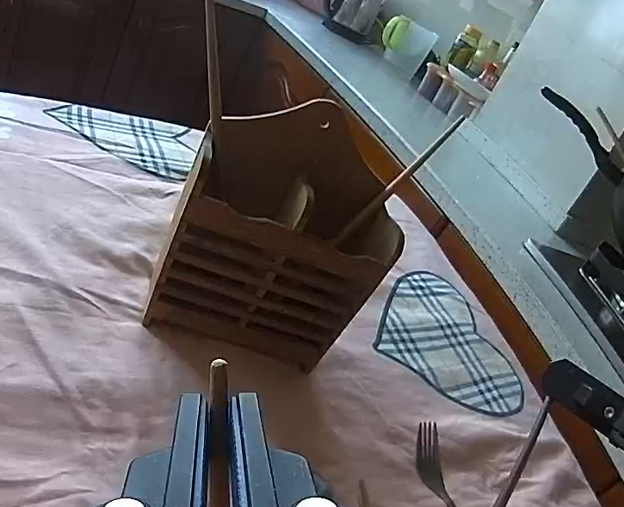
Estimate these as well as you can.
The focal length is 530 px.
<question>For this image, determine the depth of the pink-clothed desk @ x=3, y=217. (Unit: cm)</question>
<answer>37.6 cm</answer>
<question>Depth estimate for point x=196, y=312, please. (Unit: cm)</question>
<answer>37.4 cm</answer>
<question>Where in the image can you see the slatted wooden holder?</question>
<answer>x=270, y=269</answer>
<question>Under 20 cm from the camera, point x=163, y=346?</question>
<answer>nope</answer>
